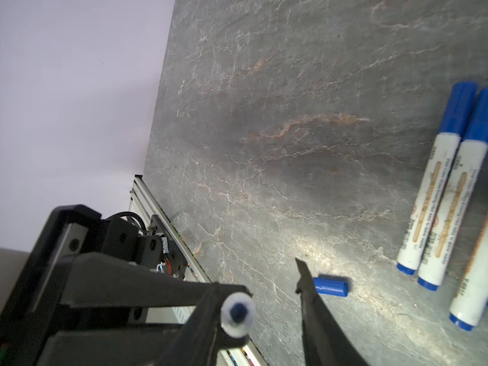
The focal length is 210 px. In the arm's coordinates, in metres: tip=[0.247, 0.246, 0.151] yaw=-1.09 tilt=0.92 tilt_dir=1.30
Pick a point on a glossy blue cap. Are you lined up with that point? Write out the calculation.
Glossy blue cap: at (327, 286)
Where the gripper would land if it went straight down: (360, 245)
Gap right in the image ≈ -0.029 m
Gap up in the image ≈ -0.039 m
Image right, in the arm's axes = (cos(yaw), sin(yaw)) = (cos(-1.09), sin(-1.09)) = (0.462, -0.887)
Image up, in the arm's axes = (-sin(yaw), cos(yaw)) = (0.887, 0.462)
Move = gap right × image right + gap up × image up = -0.029 × (0.462, -0.887) + (-0.039) × (0.887, 0.462) = (-0.048, 0.008) m
Target = tip + move = (0.247, 0.246) + (-0.048, 0.008) = (0.199, 0.254) m
Length of the move = √((-0.048)² + 0.008²) = 0.049 m
Lined up (within 0.02 m)? 0.049 ≥ 0.02, so no
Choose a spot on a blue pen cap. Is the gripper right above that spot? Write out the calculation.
Blue pen cap: at (463, 93)
Where the gripper would land if it went straight down: (360, 245)
Gap right in the image ≈ 0.078 m
Gap up in the image ≈ 0.109 m
Image right, in the arm's axes = (cos(yaw), sin(yaw)) = (cos(-1.09), sin(-1.09)) = (0.462, -0.887)
Image up, in the arm's axes = (-sin(yaw), cos(yaw)) = (0.887, 0.462)
Move = gap right × image right + gap up × image up = 0.078 × (0.462, -0.887) + 0.109 × (0.887, 0.462) = (0.133, -0.019) m
Target = tip + move = (0.247, 0.246) + (0.133, -0.019) = (0.380, 0.227) m
Length of the move = √(0.133² + (-0.019)²) = 0.134 m
Lined up (within 0.02 m)? 0.134 ≥ 0.02, so no
